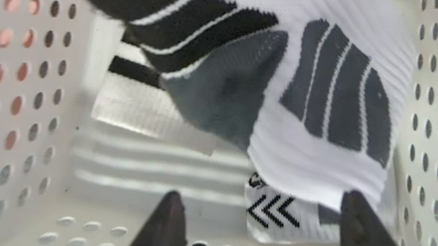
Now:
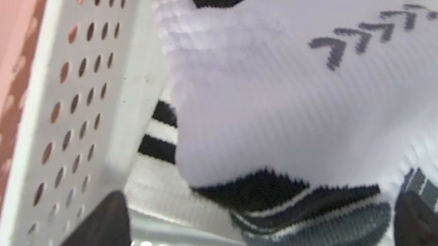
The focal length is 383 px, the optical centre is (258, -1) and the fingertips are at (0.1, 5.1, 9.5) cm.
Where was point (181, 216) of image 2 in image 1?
[147, 127]
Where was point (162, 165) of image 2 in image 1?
[130, 82]
